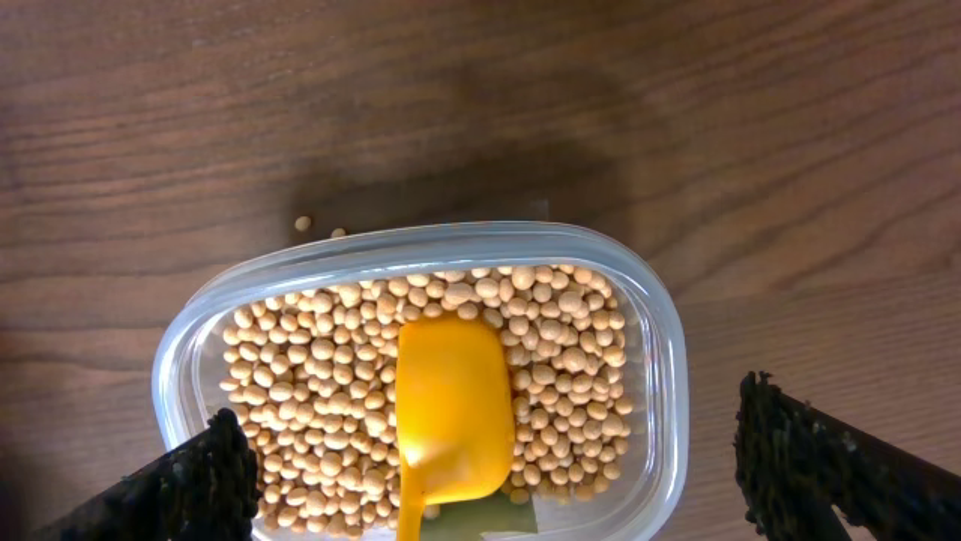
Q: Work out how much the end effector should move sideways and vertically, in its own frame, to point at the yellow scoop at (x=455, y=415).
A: Left 1 cm, then down 3 cm.
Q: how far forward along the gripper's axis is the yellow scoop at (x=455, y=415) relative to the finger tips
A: 5 cm.
